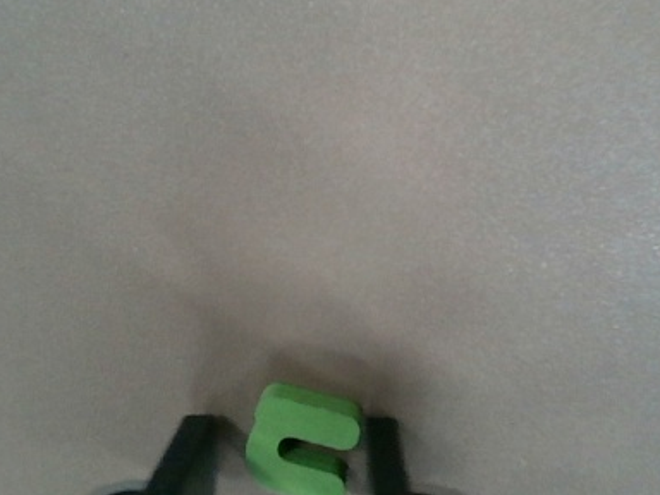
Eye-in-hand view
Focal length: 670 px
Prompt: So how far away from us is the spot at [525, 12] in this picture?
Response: 13.5 centimeters from the camera.

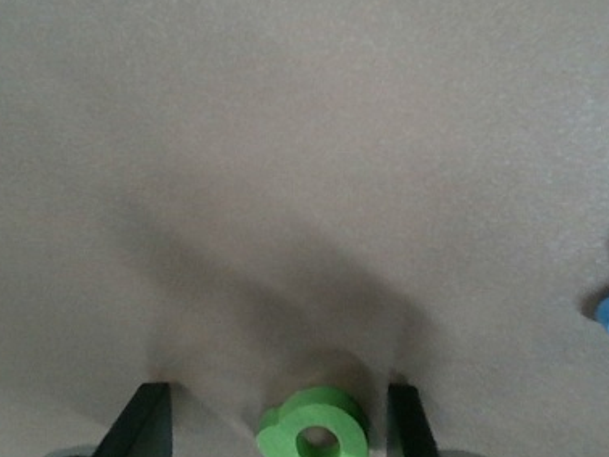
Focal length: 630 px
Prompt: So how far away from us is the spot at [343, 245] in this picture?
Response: 14.5 centimeters from the camera.

